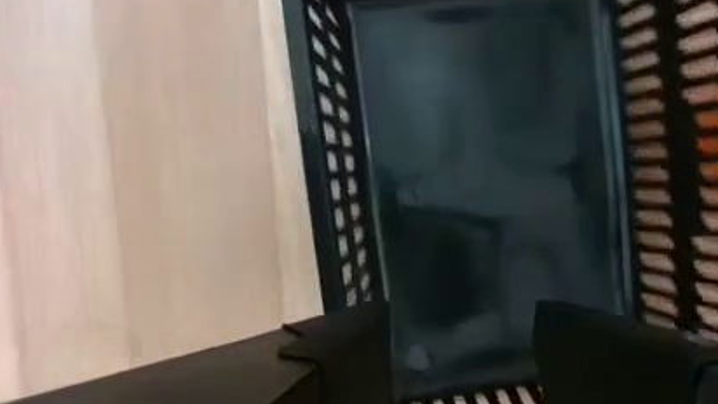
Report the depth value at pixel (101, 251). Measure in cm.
about 20.2 cm

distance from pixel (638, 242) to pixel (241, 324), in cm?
about 14.3 cm

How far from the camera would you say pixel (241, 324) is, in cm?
about 20.0 cm

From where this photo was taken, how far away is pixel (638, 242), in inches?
about 7.5 in

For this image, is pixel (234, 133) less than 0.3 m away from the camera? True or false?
true

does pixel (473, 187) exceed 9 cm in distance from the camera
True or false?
true

